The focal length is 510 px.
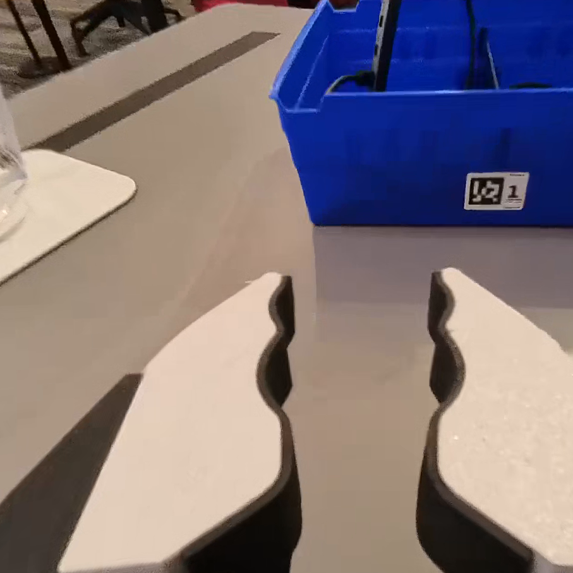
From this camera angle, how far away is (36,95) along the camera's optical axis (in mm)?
681

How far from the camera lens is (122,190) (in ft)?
1.54

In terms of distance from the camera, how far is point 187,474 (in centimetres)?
7.4

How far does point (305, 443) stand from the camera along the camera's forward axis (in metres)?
0.25

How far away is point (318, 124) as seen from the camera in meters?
0.33

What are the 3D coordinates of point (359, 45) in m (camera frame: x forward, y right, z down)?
(0.478, 0.075, -0.219)

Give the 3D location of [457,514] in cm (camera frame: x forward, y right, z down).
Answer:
(6.3, 2.3, 3.1)

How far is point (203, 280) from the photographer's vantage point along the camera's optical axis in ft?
1.20

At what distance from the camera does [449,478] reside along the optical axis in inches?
2.67

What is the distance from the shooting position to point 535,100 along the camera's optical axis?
0.920 feet

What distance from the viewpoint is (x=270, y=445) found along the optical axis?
0.254ft
